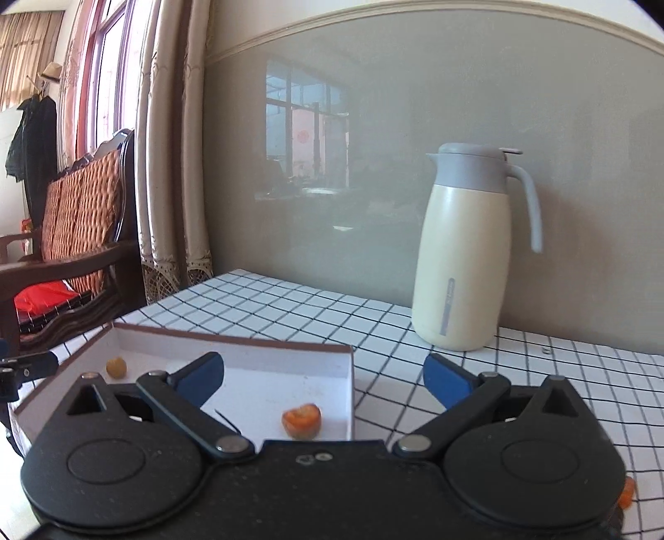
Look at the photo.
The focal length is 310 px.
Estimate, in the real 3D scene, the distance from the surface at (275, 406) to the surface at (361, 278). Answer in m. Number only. 0.341
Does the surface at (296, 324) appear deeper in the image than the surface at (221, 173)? nope
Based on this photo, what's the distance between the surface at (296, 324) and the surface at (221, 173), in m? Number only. 0.458
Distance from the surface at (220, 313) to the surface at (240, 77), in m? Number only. 0.549
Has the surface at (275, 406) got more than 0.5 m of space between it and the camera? nope
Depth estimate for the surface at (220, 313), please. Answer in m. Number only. 0.503
